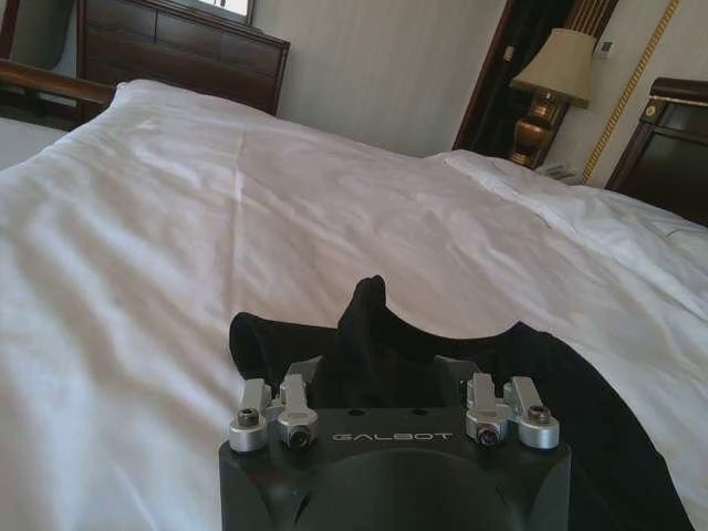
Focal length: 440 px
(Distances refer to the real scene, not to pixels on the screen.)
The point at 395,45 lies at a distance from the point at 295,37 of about 29.4 inches.
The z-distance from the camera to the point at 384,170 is 43.8 inches.
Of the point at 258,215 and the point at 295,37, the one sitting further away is the point at 295,37.
